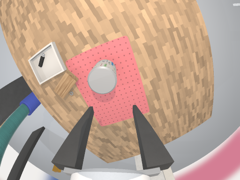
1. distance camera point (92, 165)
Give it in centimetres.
Point (92, 165) sits about 192.2 centimetres away.
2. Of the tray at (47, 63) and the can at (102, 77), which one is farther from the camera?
The tray is farther.
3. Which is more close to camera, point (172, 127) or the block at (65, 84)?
The block at (65, 84) is closer.
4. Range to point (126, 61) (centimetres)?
It's roughly 34.3 centimetres from the lens.
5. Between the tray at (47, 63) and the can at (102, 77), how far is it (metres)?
It comes to 0.249 metres.
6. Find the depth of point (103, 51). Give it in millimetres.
The camera is 325 millimetres from point (103, 51).
